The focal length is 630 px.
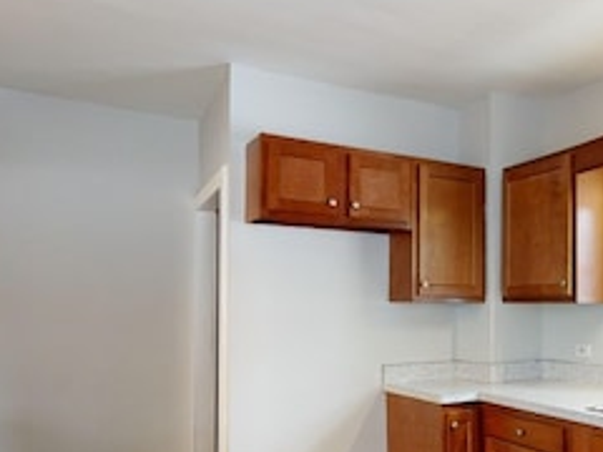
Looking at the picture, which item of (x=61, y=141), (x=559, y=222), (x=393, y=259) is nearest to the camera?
(x=559, y=222)

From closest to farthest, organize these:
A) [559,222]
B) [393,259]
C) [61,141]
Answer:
[559,222] → [393,259] → [61,141]

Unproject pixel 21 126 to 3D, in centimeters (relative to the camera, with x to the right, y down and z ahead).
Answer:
(-140, -50, 409)

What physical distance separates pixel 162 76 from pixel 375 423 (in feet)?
6.84

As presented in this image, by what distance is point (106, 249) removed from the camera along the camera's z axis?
13.5ft

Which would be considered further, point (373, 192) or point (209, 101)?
point (209, 101)

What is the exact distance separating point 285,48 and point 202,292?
5.56 ft

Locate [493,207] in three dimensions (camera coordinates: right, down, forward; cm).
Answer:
(106, -11, 338)

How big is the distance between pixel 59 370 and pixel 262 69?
2012mm

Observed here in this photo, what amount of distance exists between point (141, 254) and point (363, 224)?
5.02 ft

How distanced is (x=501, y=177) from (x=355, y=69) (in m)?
0.94

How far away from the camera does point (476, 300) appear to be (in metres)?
3.29

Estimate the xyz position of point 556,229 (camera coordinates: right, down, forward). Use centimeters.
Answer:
(123, 1, 290)

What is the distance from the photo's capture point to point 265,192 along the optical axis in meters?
3.07

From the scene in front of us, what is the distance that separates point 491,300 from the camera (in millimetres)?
3288

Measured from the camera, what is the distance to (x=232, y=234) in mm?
3309

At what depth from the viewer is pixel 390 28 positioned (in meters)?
2.78

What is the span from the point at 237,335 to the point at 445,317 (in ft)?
3.81

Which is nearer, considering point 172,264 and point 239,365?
point 239,365

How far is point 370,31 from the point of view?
2825mm

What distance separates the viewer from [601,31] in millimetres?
2552

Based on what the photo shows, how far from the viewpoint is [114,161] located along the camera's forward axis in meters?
4.19
